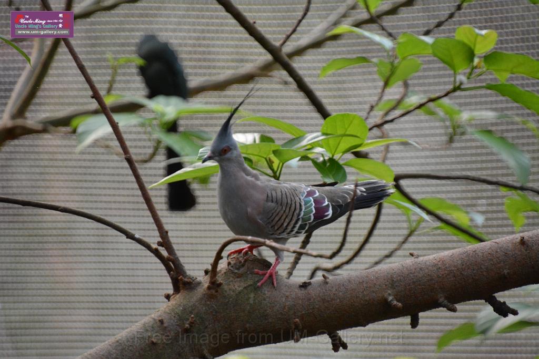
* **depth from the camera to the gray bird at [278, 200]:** 112 centimeters
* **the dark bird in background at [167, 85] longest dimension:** 42 centimeters
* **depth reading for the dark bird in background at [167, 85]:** 185 centimeters
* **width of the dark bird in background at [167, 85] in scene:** 9 centimeters
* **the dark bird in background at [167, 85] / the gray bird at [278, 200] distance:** 81 centimeters
